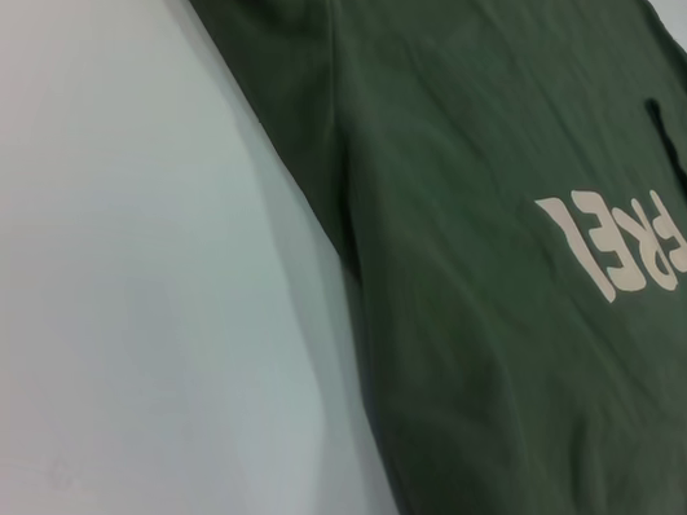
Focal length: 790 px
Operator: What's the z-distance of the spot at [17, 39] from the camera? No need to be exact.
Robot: Looks like 0.20 m.
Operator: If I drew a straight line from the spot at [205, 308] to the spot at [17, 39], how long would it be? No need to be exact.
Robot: Approximately 0.08 m.
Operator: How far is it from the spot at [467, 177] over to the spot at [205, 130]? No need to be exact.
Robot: Close to 0.12 m.
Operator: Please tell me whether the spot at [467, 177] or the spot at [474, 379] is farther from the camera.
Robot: The spot at [467, 177] is farther.
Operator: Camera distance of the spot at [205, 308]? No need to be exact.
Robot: I'd say 0.20 m.
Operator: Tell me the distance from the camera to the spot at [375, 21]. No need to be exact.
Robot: 0.32 m.
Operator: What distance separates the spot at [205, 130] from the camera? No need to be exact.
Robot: Looks like 0.23 m.
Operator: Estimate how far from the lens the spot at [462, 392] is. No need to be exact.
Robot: Close to 0.22 m.
